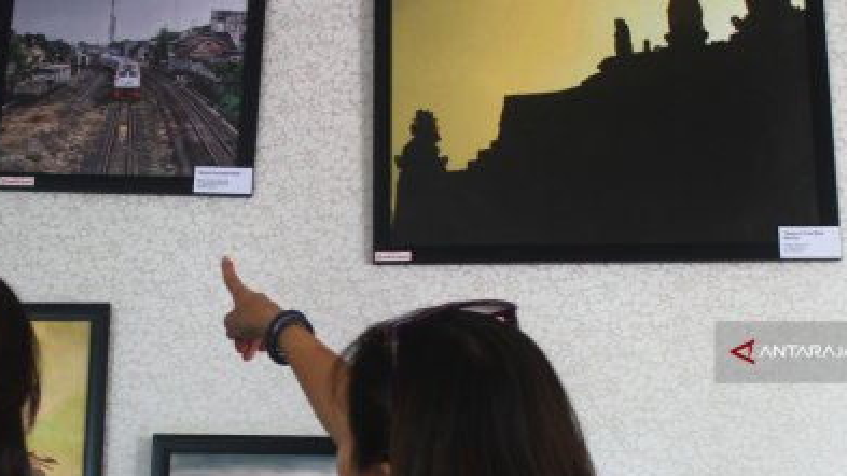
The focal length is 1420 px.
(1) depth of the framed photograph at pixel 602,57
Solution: Depth: 196.4 centimeters.
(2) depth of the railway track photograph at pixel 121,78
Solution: Depth: 202.2 centimeters.
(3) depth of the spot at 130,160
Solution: Depth: 198.6 centimeters.
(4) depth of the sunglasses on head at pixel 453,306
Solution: Depth: 141.0 centimeters.
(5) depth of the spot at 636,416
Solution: Depth: 188.6 centimeters.
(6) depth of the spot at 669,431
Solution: Depth: 188.2 centimeters.
